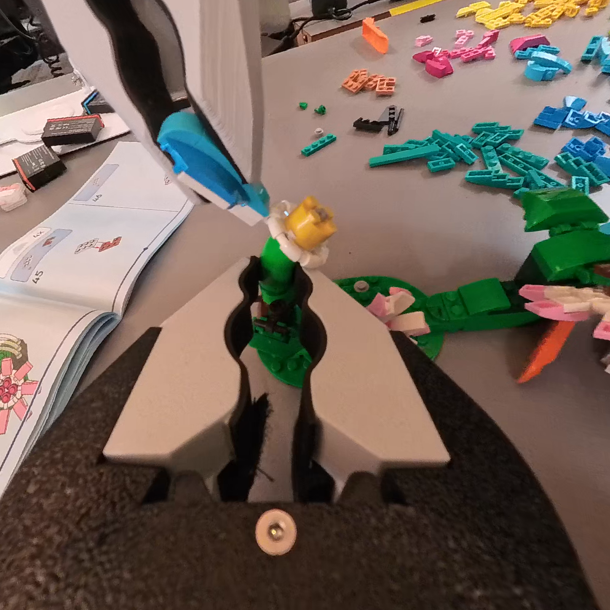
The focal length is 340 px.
Operator: Is point <339, 440> less than 120 mm away from where the picture was taken?
Robot: Yes
Operator: Is point <557, 497> more remote from the camera than point <311, 165>?
Robot: No
Operator: depth from camera for point <577, 174>
Robot: 227 mm
Operator: If I'm looking through this camera, how far away is point <558, 174>?
Robot: 234 mm
Operator: is the camera less than 580 mm away from point <76, 187>
Robot: Yes
Operator: distance camera point <360, 46>
Robot: 389 mm
Operator: Compute the norm of the vector from point <76, 187> to point <339, 440>.
Robot: 346 mm
